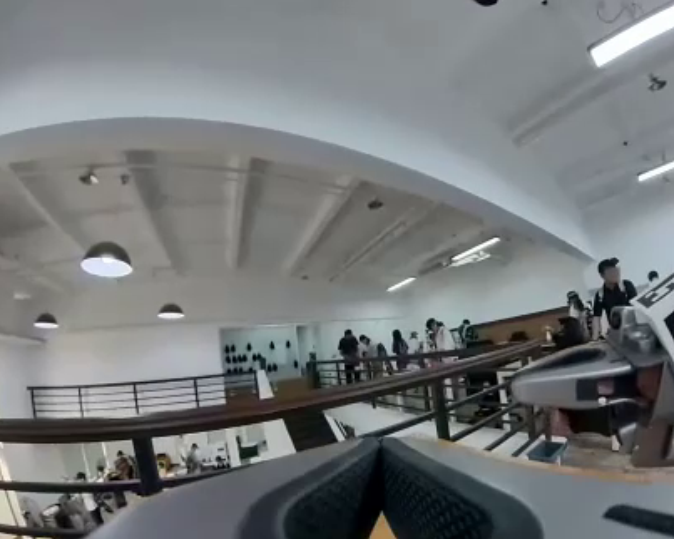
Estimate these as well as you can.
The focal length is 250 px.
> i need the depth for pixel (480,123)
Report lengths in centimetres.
I'd estimate 228.0 centimetres.
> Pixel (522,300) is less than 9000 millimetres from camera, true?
Yes
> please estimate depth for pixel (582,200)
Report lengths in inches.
Approximately 135.2 inches.
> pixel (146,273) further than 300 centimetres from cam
Yes
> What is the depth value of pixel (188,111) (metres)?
Its depth is about 0.996 metres.
